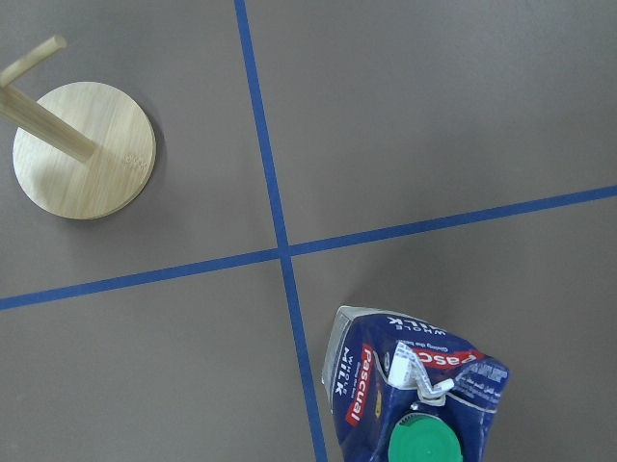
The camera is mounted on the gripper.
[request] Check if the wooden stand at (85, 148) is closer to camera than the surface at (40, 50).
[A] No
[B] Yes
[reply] [A]
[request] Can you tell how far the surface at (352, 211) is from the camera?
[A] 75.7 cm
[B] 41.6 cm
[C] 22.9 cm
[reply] [B]
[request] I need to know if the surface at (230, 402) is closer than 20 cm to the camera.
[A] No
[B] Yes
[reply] [A]
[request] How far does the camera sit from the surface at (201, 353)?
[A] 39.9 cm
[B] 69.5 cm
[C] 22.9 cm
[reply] [A]
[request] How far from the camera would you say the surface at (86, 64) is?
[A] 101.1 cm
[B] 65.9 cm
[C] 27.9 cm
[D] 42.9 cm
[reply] [D]
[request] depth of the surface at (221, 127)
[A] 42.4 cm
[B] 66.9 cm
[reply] [A]
